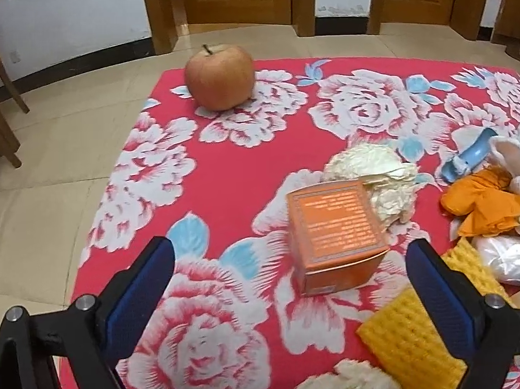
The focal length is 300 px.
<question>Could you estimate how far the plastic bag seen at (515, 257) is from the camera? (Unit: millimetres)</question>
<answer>Roughly 139 millimetres.</answer>
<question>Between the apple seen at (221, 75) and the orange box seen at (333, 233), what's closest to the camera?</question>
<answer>The orange box.</answer>
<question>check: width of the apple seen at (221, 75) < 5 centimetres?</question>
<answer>No.</answer>
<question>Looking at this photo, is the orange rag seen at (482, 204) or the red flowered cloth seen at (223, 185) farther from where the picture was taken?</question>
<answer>The red flowered cloth.</answer>
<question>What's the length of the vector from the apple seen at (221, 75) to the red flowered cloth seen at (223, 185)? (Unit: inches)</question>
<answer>Roughly 3.9 inches.</answer>
